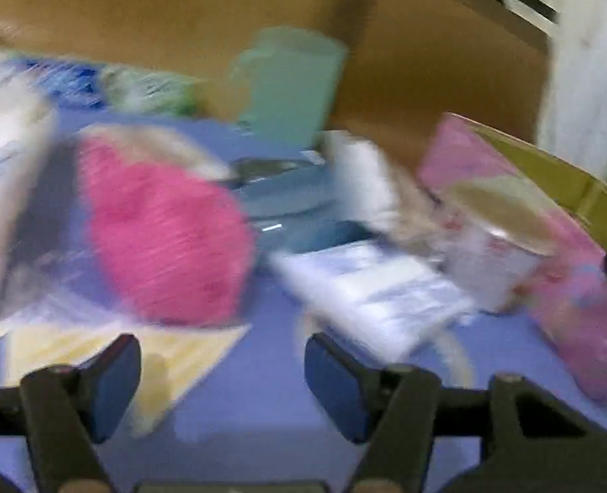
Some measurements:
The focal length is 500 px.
Question: Compared with the spot at pixel column 223, row 446, is the spot at pixel column 94, row 267 closer to the camera? True or false?
Answer: false

Question: I want to know how far the spot at pixel column 460, row 106 is from the spot at pixel column 183, row 412. Answer in cm.
Answer: 53.2 centimeters

Question: Which has the larger depth value, the spot at pixel column 460, row 106 or the spot at pixel column 453, row 306?
Answer: the spot at pixel column 460, row 106

Question: The spot at pixel column 64, row 225 or the spot at pixel column 183, row 412, which one's closer?
Answer: the spot at pixel column 183, row 412

Question: Tell me the distance from the viewpoint to the spot at pixel column 86, row 294. Answer in cm.
Answer: 19.0 centimeters

